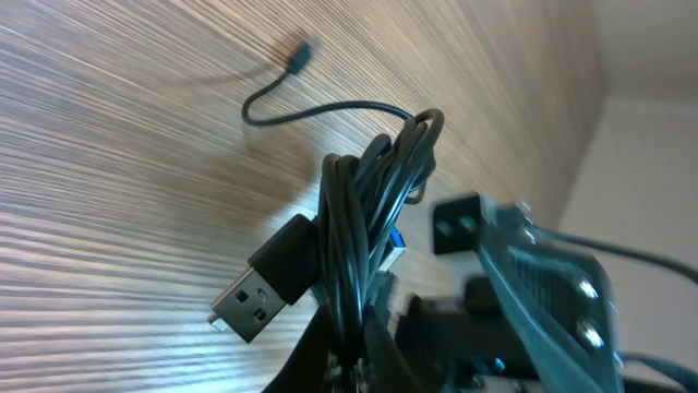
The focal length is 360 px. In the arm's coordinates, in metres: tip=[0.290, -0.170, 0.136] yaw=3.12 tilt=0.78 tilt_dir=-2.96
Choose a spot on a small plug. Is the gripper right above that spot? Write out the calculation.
Small plug: at (300, 52)
Going straight down, the gripper lands at: (161, 195)
Offset right in the image ≈ 0.096 m
Offset up in the image ≈ 0.079 m
Image right, in the arm's axes = (cos(yaw), sin(yaw)) = (cos(3.12), sin(3.12)) = (-1.000, 0.022)
Image up, in the arm's axes = (-sin(yaw), cos(yaw)) = (-0.022, -1.000)
Move = offset right · image right + offset up · image up = 0.096 · (-1.000, 0.022) + 0.079 · (-0.022, -1.000) = (-0.098, -0.077) m
Goal = tip + move = (0.290, -0.170) + (-0.098, -0.077) = (0.192, -0.247) m
Length of the move = √((-0.098)² + (-0.077)²) = 0.125 m
Lined up (within 0.02 m)? 0.125 ≥ 0.02, so no
